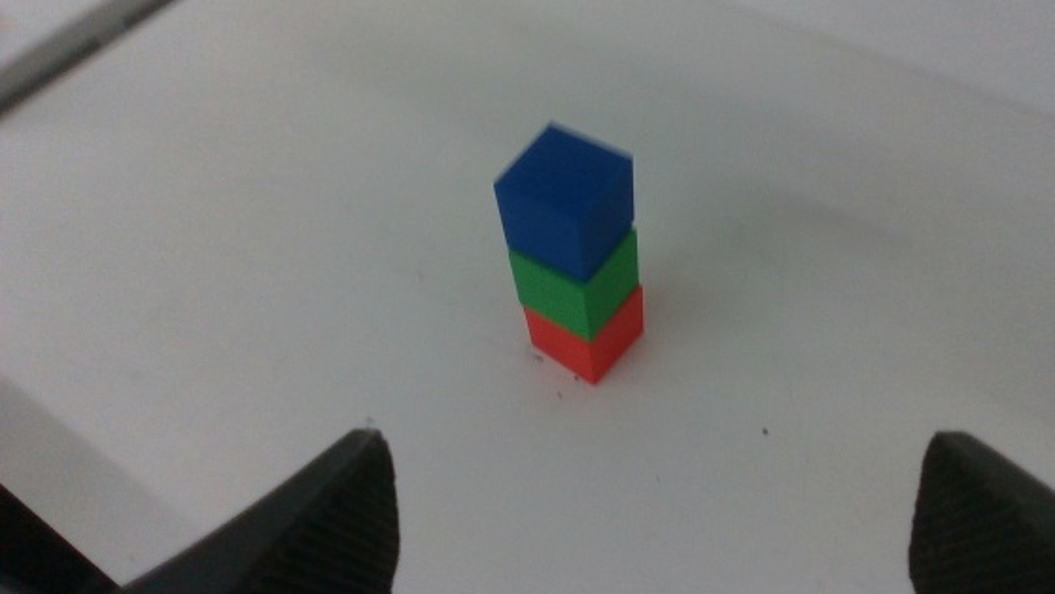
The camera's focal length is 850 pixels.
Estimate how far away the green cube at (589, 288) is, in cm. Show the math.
Physical size ≈ 6.8 cm
Edge pixels: (520, 300), (638, 280)
Apparent size = √((638 − 520)² + (300 − 280)²) = 120 px
Distance = focal length × physical size ÷ apparent size = 850 × 6.8 ÷ 120 = 48.2 cm
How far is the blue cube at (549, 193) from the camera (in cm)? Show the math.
Physical size ≈ 7.0 cm
Edge pixels: (505, 172), (628, 230)
Apparent size = √((628 − 505)² + (230 − 172)²) = 136 px
Distance = focal length × physical size ÷ apparent size = 850 × 7.0 ÷ 136 = 43.8 cm
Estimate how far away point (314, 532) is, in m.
0.091
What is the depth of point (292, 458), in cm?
49.6
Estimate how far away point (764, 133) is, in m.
0.628
